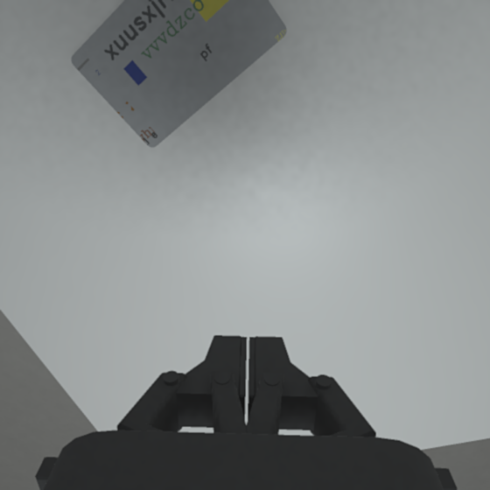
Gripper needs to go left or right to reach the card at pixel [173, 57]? left
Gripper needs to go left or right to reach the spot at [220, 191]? left
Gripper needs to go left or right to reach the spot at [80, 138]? left
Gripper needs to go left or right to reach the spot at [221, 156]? left
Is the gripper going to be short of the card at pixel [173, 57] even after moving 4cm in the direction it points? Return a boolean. True
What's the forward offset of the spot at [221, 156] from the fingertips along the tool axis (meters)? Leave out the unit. 0.099
